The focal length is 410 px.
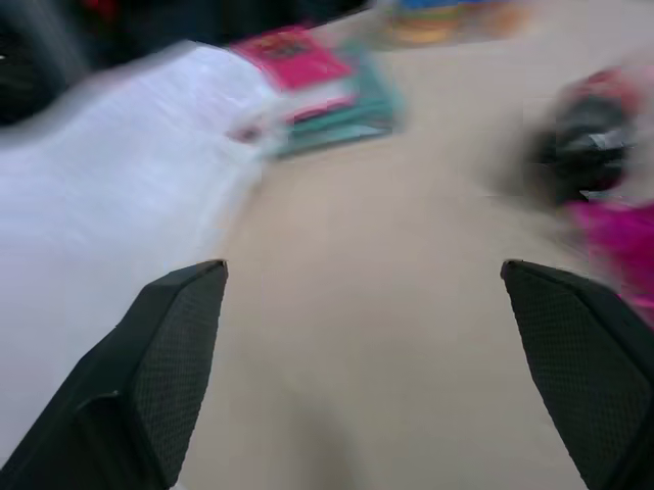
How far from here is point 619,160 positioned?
0.760 ft

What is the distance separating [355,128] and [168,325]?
0.306 metres

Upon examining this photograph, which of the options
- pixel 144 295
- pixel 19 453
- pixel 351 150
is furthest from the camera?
pixel 351 150

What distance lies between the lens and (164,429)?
6.3cm

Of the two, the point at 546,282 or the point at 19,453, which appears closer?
the point at 19,453

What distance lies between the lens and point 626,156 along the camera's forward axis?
0.232 meters

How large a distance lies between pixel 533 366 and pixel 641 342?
0.096 ft

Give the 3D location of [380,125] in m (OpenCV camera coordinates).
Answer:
(0.046, -0.105, 0.345)

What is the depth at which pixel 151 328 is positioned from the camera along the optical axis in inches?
2.55

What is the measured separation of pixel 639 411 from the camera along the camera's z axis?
2.31 inches

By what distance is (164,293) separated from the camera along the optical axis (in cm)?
7.3

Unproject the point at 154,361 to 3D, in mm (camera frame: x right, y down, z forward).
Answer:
(-27, 18, 63)

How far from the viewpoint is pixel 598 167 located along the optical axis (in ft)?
0.771

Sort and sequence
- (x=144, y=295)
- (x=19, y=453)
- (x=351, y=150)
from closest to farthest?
(x=19, y=453) → (x=144, y=295) → (x=351, y=150)

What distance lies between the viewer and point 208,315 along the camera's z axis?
0.086 m

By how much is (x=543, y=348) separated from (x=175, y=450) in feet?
0.243

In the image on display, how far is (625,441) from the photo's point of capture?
0.061 metres

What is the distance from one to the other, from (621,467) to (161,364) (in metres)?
0.074

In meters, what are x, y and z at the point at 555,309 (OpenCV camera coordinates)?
(0.045, 0.012, 0.079)

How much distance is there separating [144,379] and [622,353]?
0.074m

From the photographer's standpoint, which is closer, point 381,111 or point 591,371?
point 591,371

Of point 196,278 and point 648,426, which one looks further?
point 196,278

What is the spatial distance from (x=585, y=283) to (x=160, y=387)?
7.8cm
